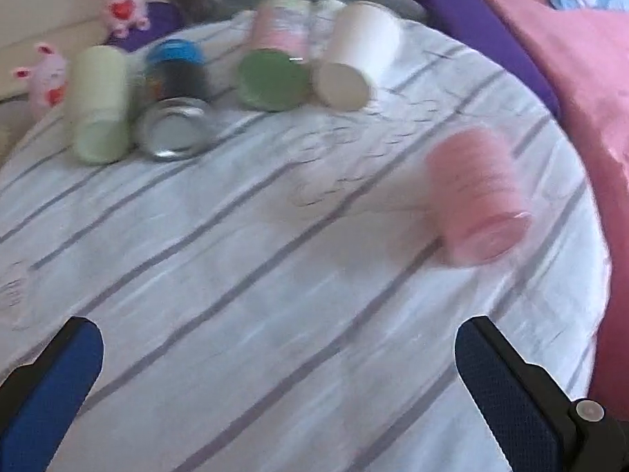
> Suppose the gripper picks items starting from the bottom of the frame and working up. Which of the pink cup at pixel x=483, y=215 or the white paper cup at pixel x=363, y=43 does it pick second?
a. the white paper cup
b. the pink cup
a
> Which would be the incorrect pick if the instruction was 'take the one on the right in this view', the white paper cup at pixel x=363, y=43 or the pink cup at pixel x=483, y=215?
a. the pink cup
b. the white paper cup
b
> Suppose someone insists the white paper cup at pixel x=363, y=43 is not closer to the camera than the pink cup at pixel x=483, y=215. Are they right or wrong?
a. right
b. wrong
a
> Which of the white paper cup at pixel x=363, y=43 or the pink cup at pixel x=483, y=215 could the wrist camera touch with a longer straight move?
a. the pink cup
b. the white paper cup
b
> If this photo were flipped horizontally, which side would the pink cup at pixel x=483, y=215 be on, right or left?
a. right
b. left
b
